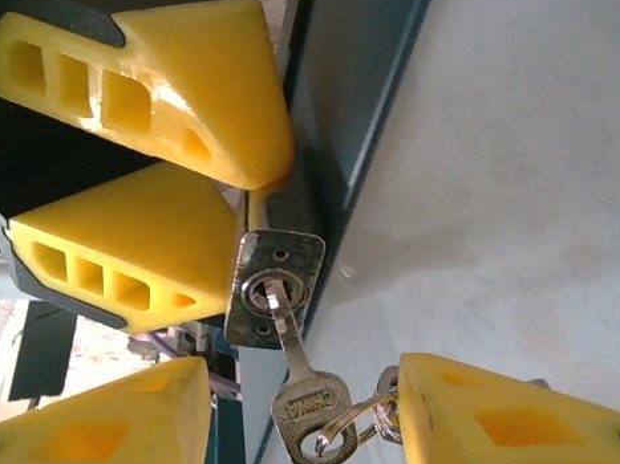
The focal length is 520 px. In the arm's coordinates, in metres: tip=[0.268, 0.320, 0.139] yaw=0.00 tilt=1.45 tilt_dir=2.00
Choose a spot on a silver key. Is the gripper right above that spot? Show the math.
Silver key: at (307, 401)
Where the gripper would land: (303, 378)
Offset right in the image ≈ 0.004 m
Offset up in the image ≈ -0.005 m
Image right, in the arm's axes = (cos(yaw), sin(yaw)) = (cos(0.00), sin(0.00)) = (1.000, 0.000)
Image up, in the arm's axes = (-sin(yaw), cos(yaw)) = (0.000, 1.000)
Move = offset right · image right + offset up · image up = 0.004 · (1.000, 0.000) + (-0.005) · (0.000, 1.000) = (0.004, -0.005) m
Target = tip + move = (0.268, 0.320) + (0.004, -0.005) = (0.272, 0.315) m
Length of the move = √(0.004² + (-0.005)²) = 0.006 m
Lined up (within 0.02 m)? 0.006 < 0.02, so yes
